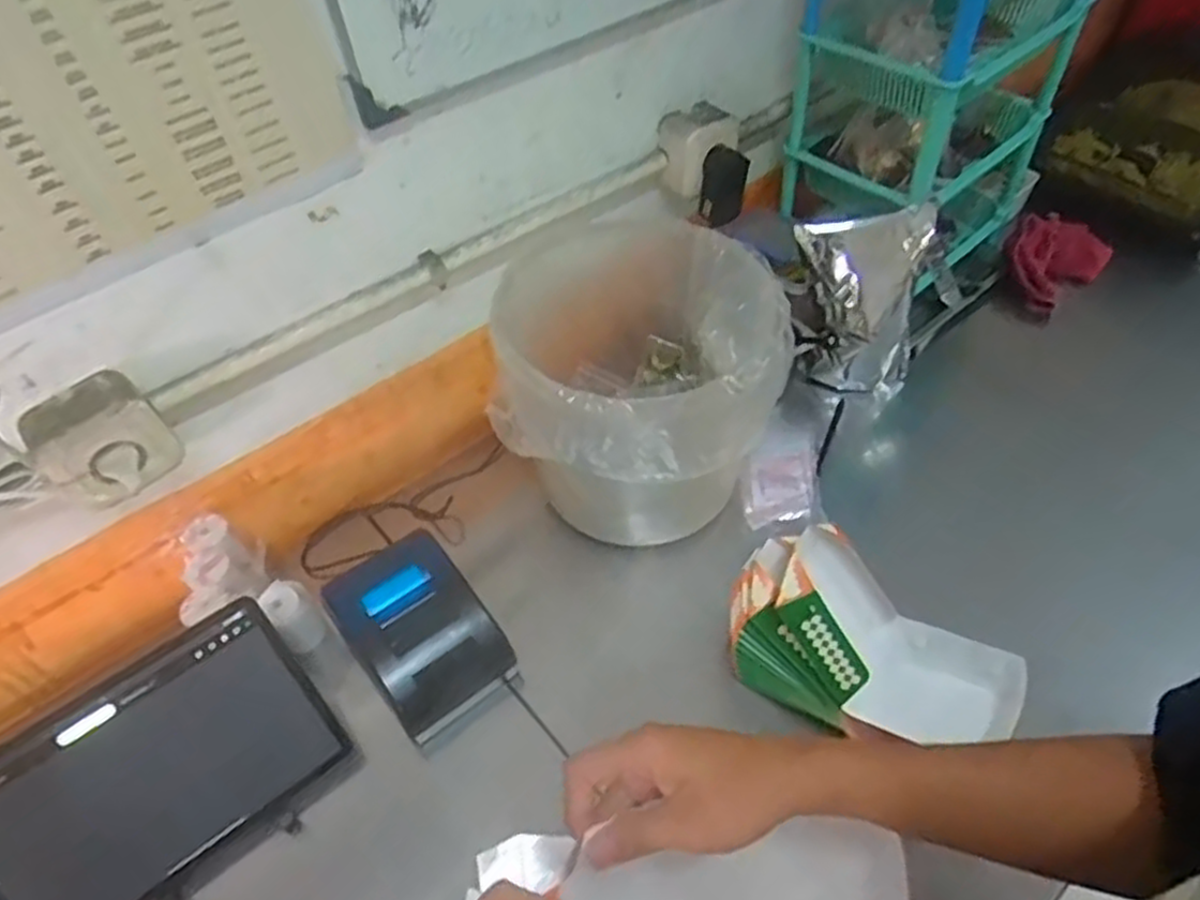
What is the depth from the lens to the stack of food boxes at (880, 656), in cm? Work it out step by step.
Opposite edges: (750, 556), (1007, 739)
Actual size across the view: about 26.4 cm
Size in the image = sqrt((1007 - 750)^2 + (739 - 556)^2) = 315 px
Focal length: about 790 px
Distance from the camera = focal length * actual size / size in the image = 790 * 26.4 / 315 = 66.2 cm
